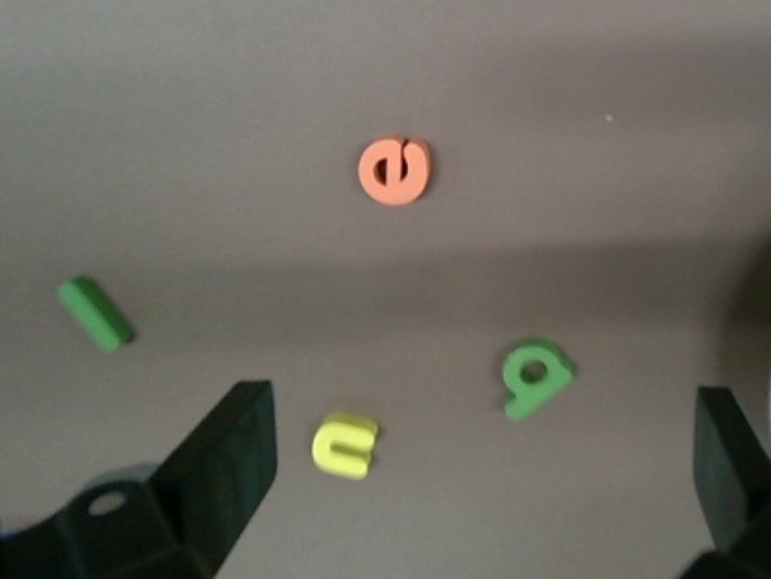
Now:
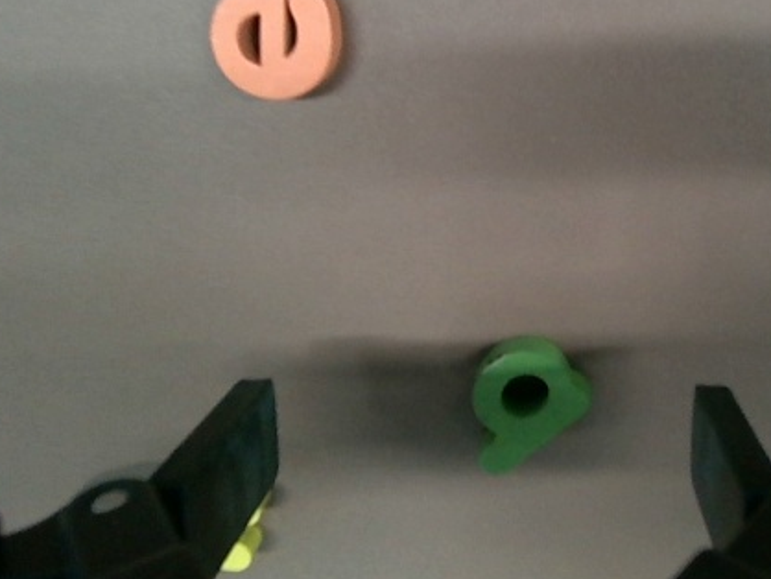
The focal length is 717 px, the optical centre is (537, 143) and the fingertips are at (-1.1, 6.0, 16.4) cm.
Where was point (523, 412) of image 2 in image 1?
[532, 381]
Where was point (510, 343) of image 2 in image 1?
[524, 340]
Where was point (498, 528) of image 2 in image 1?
[515, 451]
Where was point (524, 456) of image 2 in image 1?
[532, 408]
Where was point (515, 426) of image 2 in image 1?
[527, 390]
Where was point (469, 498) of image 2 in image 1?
[497, 433]
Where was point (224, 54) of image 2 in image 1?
[365, 180]
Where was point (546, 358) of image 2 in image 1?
[546, 350]
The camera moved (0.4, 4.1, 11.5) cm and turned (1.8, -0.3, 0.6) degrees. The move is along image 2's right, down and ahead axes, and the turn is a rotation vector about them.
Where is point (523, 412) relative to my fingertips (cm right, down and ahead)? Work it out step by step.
Same point in image 1: (532, 381)
Lens distortion: small, but the parallax is too slight for a reliable depth
Depth by eye ~ 16.8 cm
Right of the camera = (x - centre x) * depth / focal length = (523 - 537) * 16.8 / 717 = -0.3 cm
Down from the camera = (y - centre y) * depth / focal length = (412 - 143) * 16.8 / 717 = 6.3 cm
From the fingertips = (right, down, depth) - fingertips = (-0.3, 6.3, 16.8) - (-1.1, 6.0, 16.4) = (0.8, 0.3, 0.4) cm
Between the fingers? yes
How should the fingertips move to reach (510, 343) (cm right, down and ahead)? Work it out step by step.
Same point in image 1: (524, 340)
Lens distortion: small
Without the rotation = (524, 340) rotated by (-1.8, 0.3, -0.6) degrees = (530, 365)
Shift in y = 365 - 343 = 22 px
Pixels from centre = 365 - 143 = 222 px
Depth = (focal length * move down - pixels from centre * move ahead) / shift = (717 * 4.1 - 222 * 11.5) / 22 = (2939.7 - 2553) / 22 = 386.7 / 22 = 17.6 cm
Right of the camera = (x - centre x) * depth / focal length = (510 - 537) * 17.6 / 717 = -0.7 cm
Down from the camera = (y - centre y) * depth / focal length = (343 - 143) * 17.6 / 717 = 4.9 cm
From the fingertips = (right, down, depth) - fingertips = (-0.7, 4.9, 17.6) - (-1.1, 6.0, 16.4) = (0.4, -1.1, 1.2) cm
Between the fingers? maybe
